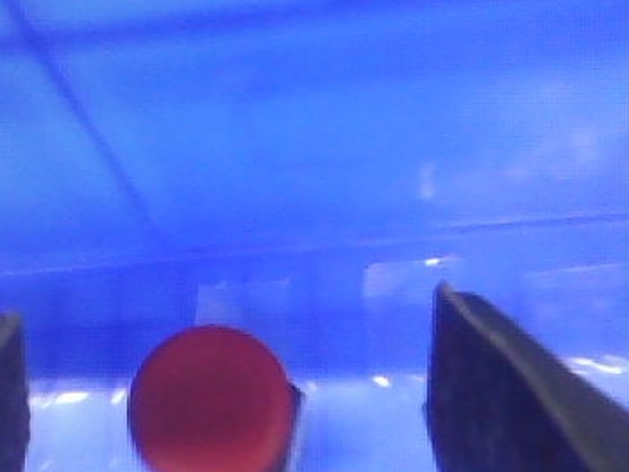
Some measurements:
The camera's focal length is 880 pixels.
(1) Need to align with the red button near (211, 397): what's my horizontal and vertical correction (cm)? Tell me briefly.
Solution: 0.3 cm to the left and 5.8 cm down, then it's aligned.
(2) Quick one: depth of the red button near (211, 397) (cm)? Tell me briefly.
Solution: Its depth is about 20.2 cm.
